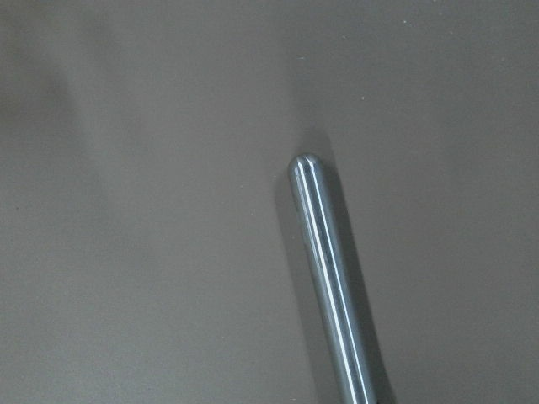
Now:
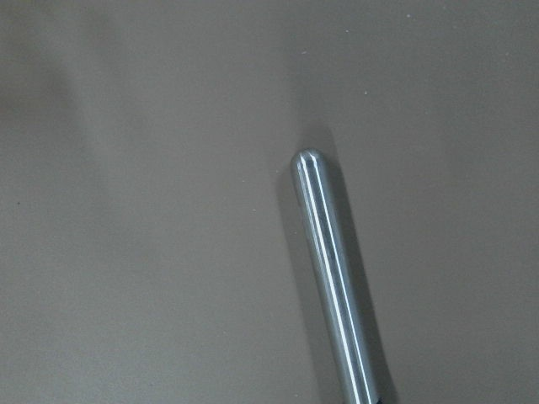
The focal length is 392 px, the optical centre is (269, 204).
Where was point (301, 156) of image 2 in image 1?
[299, 161]
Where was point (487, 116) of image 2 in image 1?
[483, 121]
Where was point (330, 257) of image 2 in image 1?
[327, 262]
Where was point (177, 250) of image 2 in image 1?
[175, 255]
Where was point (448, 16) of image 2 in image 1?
[444, 22]
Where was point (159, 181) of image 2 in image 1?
[157, 186]
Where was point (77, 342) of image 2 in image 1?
[76, 347]
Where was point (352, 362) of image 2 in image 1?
[350, 367]
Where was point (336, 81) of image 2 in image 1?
[333, 86]
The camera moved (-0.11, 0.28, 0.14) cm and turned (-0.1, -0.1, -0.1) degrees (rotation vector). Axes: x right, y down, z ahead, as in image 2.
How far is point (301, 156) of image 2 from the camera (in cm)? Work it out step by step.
Same point in image 1: (299, 161)
Lens distortion: small
With the camera's turn undone = (299, 161) rotated by (0.1, 0.1, 0.1) degrees = (300, 160)
Disparity in y = 160 − 156 = 4 px, too small to triangulate
Depth ≈ 25.1 cm
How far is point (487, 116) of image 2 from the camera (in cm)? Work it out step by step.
Same point in image 1: (483, 121)
Lens distortion: small
With the camera's turn undone = (483, 121) rotated by (0.1, 0.1, 0.1) degrees = (484, 121)
Disparity in y = 121 − 116 = 5 px, too small to triangulate
Depth ≈ 27.0 cm
